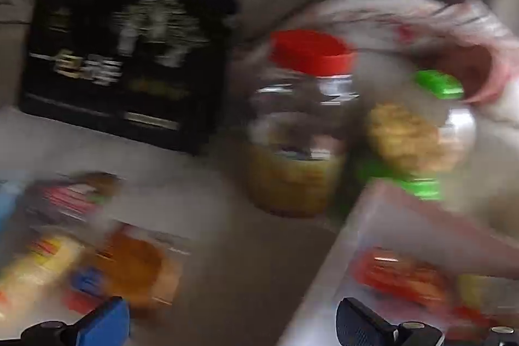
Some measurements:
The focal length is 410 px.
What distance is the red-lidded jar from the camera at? 0.311 m
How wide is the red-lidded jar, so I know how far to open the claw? 0.083 m
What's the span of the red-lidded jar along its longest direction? 0.157 m
